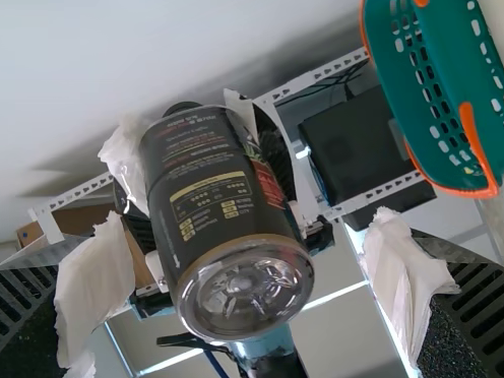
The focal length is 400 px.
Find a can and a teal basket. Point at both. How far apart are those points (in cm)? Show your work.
Can: pixel (236, 261), depth: about 15.8 cm
Teal basket: pixel (430, 45), depth: about 47.0 cm
Offset in the image plane: about 31.0 cm
Depth offset = 47.0 - 15.8 = 31.2 cm
Total distance = sqrt(offset in the image plane^2 + depth offset^2) = sqrt(31.0^2 + 31.2^2) = 44.0 cm
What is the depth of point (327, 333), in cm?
251.0
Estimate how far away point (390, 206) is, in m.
1.15
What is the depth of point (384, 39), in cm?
70.2
